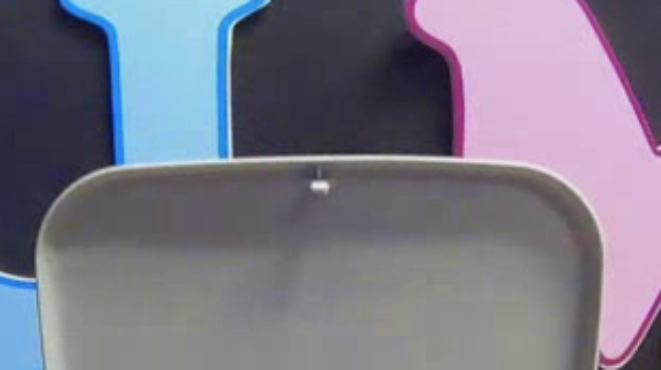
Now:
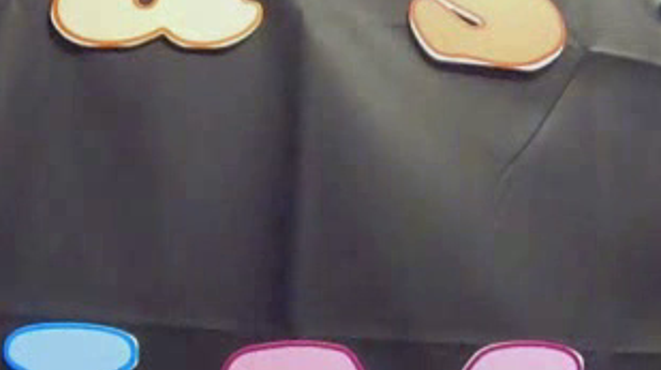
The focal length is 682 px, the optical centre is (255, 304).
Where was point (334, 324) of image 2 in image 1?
out of view
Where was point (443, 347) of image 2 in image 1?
out of view
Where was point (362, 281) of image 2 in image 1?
out of view
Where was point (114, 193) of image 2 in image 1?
out of view
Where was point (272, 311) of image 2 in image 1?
out of view
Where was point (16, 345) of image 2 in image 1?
out of view
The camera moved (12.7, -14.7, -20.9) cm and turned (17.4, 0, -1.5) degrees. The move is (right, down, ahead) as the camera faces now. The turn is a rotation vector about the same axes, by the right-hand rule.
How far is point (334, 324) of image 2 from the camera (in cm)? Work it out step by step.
In image 1: out of view, so can't triangulate
Depth by eye ≈ 63.9 cm
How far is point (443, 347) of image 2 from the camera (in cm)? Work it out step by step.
In image 1: out of view, so can't triangulate
Depth by eye ≈ 63.6 cm
